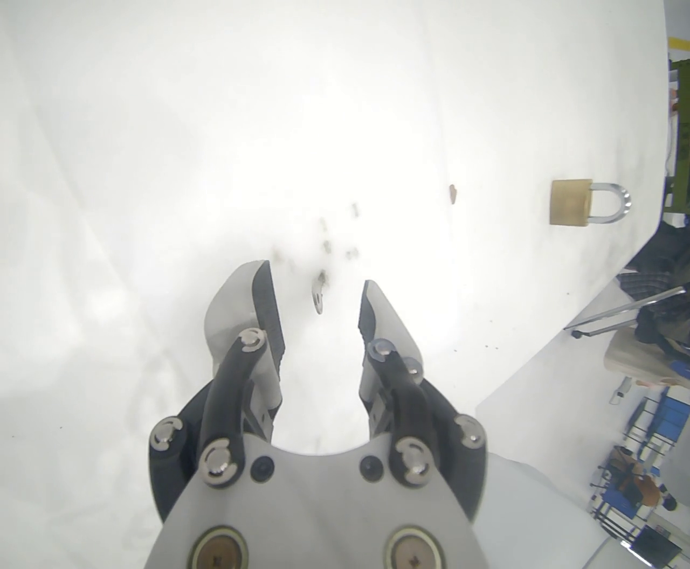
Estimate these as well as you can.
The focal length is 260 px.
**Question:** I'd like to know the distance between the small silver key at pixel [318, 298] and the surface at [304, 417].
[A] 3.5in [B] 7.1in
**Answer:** A

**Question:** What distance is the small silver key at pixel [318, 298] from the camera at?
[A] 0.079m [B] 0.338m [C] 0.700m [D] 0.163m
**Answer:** D

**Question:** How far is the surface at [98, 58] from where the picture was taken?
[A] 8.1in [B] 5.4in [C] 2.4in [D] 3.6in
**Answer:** D

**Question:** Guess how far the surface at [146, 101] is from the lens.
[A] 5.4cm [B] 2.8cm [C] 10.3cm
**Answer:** C

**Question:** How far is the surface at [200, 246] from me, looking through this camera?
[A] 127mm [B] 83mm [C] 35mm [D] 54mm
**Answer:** A

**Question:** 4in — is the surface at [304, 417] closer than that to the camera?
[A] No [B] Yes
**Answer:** A

